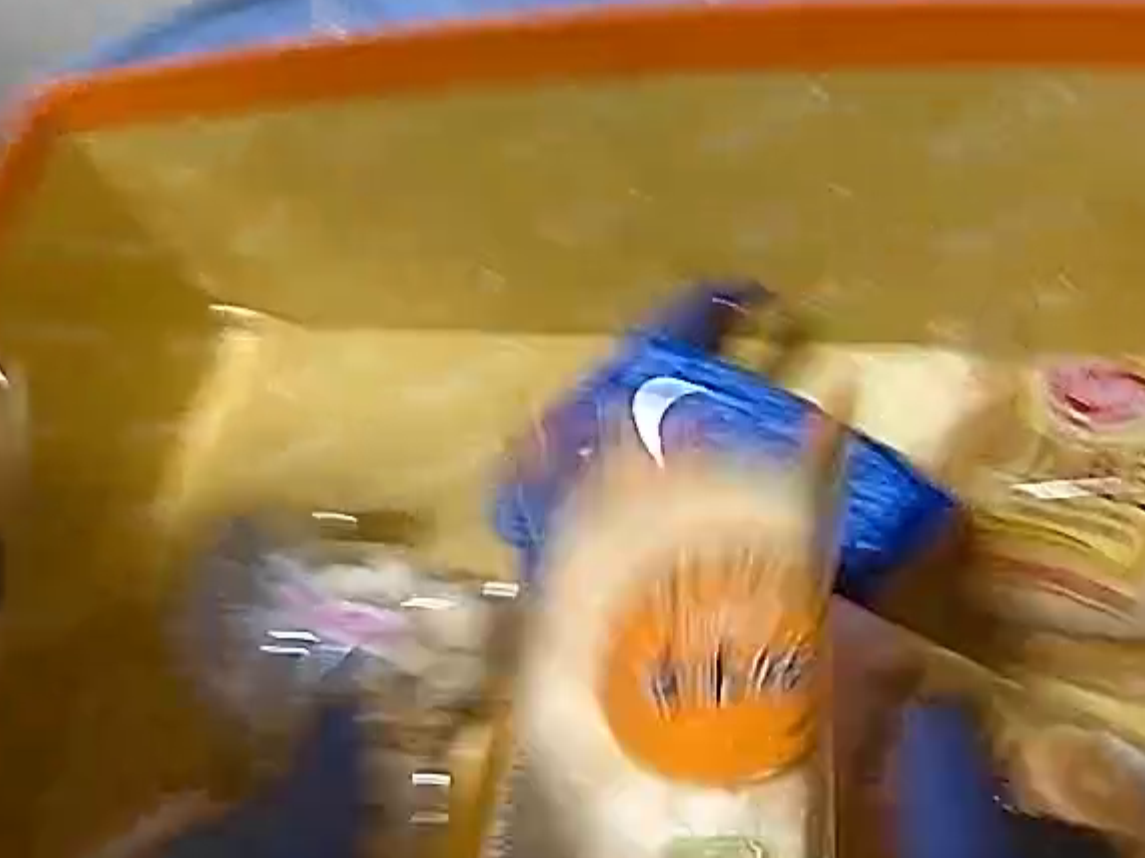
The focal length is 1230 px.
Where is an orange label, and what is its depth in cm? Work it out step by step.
Location: (713, 647)
Opposite edges: (603, 666), (817, 666)
Apparent size = 817 − 603 = 214 px
True size ≈ 2.8 cm
Distance = focal length × true size ÷ apparent size = 1230 × 2.8 ÷ 214 = 16.1 cm
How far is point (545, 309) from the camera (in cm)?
33.5
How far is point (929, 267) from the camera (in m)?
0.28
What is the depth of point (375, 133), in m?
0.29
